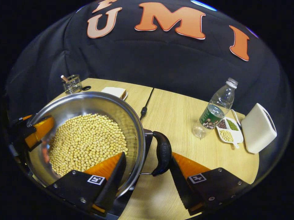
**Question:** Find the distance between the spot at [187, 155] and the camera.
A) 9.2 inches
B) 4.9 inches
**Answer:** A)

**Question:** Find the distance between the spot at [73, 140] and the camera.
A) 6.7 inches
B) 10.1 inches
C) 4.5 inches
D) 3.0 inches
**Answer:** A)

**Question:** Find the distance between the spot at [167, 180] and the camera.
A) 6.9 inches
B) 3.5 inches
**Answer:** A)

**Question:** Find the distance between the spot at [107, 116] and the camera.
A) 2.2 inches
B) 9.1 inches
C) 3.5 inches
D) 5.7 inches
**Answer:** B)

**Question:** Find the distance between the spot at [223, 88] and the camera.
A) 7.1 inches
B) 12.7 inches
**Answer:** A)

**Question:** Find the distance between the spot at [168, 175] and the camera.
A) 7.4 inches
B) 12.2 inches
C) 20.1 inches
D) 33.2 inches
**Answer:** A)

